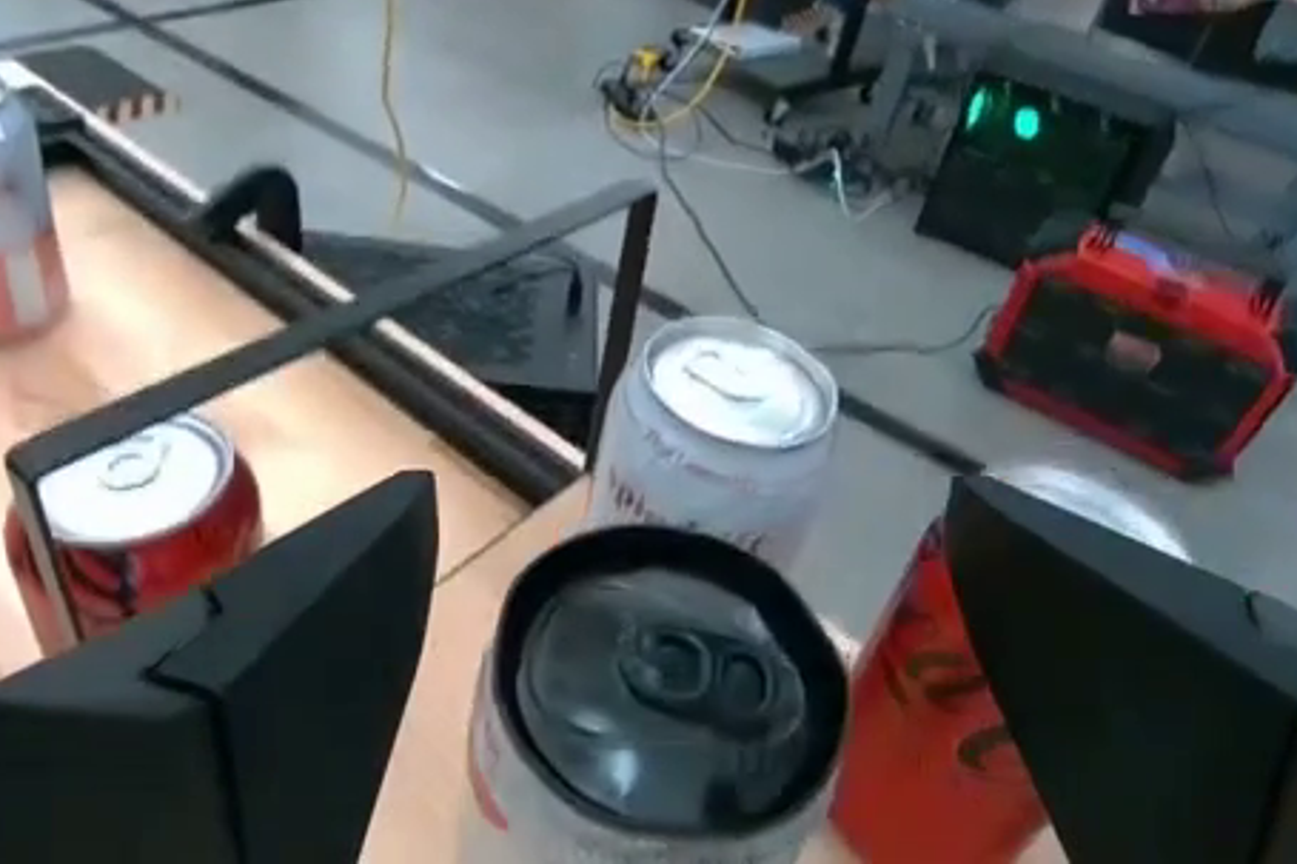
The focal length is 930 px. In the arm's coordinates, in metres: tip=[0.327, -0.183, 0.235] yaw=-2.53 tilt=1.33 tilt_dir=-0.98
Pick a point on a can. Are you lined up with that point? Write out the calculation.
Can: at (659, 705)
Spot straight below the gripper: (653, 705)
Error right in the picture: about 0.001 m
Error up in the picture: about 0.001 m
Picture right, in the arm's axes = (cos(yaw), sin(yaw)) = (cos(-2.53), sin(-2.53)) = (-0.819, -0.574)
Picture up, in the arm's axes = (-sin(yaw), cos(yaw)) = (0.574, -0.819)
Move = error right * picture right + error up * picture up = 0.001 * (-0.819, -0.574) + 0.001 * (0.574, -0.819) = (0.000, -0.001) m
Goal = tip + move = (0.327, -0.183) + (0.000, -0.001) = (0.327, -0.184) m
Length of the move = sqrt(0.000^2 + (-0.001)^2) = 0.001 m
Lined up (within 0.02 m)? 0.001 < 0.02, so yes
